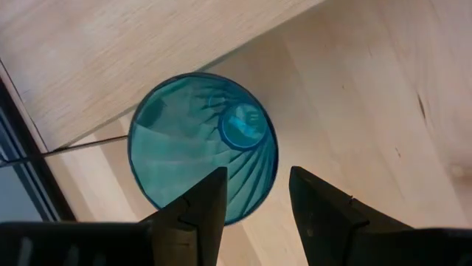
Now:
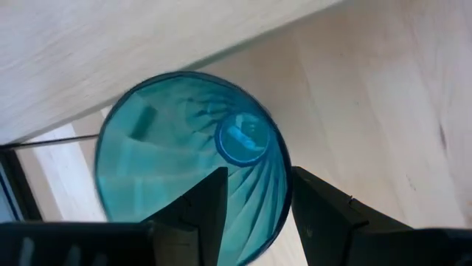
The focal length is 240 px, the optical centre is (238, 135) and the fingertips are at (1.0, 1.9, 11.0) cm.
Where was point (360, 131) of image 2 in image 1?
[348, 110]
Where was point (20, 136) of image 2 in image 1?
[67, 141]
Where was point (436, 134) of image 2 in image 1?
[416, 106]
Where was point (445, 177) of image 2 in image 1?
[428, 143]
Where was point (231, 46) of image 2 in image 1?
[229, 51]
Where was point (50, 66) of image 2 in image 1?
[89, 81]
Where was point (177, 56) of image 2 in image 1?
[186, 63]
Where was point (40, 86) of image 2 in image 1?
[83, 98]
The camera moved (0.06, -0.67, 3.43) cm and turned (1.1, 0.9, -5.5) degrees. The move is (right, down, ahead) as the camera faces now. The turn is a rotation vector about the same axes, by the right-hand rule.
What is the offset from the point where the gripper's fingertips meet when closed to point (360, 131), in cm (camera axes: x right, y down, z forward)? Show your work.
In image 1: (348, 110)
Lens distortion: small
Without the rotation = (348, 110) rotated by (-1.1, -0.9, 5.5) degrees = (345, 125)
Disparity in x = 345 - 360 = -15 px
Pixels from centre = 345 - 238 = 107 px
Depth = (focal length * move right - pixels from centre * move ahead) / disparity = (240 * 0.06 - 107 * 3.43) / (-15) = (14.4 - 367.01) / (-15) = -352.61 / (-15) = 23.5 cm
Right of the camera ~ 12.1 cm
Down from the camera ~ -0.5 cm
Offset = (right, down, depth) - fingertips = (12.1, -0.5, 23.5) - (1.0, 1.9, 11.0) = (11.1, -2.4, 12.5) cm
Would the fingertips close on that exact spot? no
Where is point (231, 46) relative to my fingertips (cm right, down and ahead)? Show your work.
In image 1: (229, 51)
Lens distortion: small
Without the rotation = (229, 51) rotated by (-1.1, -0.9, 5.5) degrees = (233, 55)
Disparity in y = 55 - 46 = 9 px, too small to triangulate
Estimated depth ~ 10.6 cm
Right of the camera = (x - centre x) * depth / focal length = (231 - 238) * 10.6 / 240 = -0.3 cm
Down from the camera = (y - centre y) * depth / focal length = (46 - 135) * 10.6 / 240 = -3.9 cm
Offset = (right, down, depth) - fingertips = (-0.3, -3.9, 10.6) - (1.0, 1.9, 11.0) = (-1.3, -5.8, -0.4) cm
Would the fingertips close on that exact spot? no
